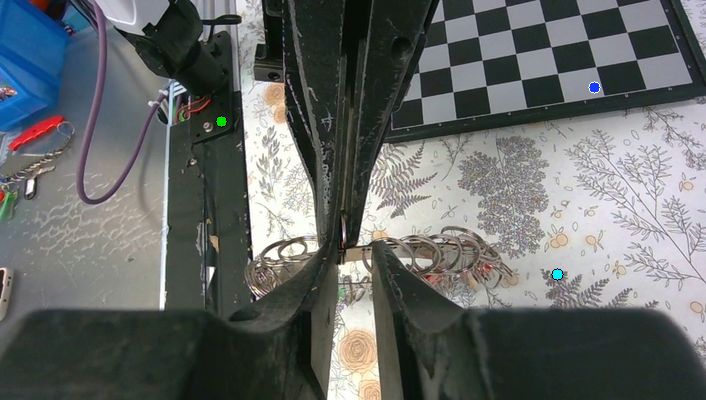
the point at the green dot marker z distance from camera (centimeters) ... 51
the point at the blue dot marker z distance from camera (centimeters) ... 36
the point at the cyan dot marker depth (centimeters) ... 33
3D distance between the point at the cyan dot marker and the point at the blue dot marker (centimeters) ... 19
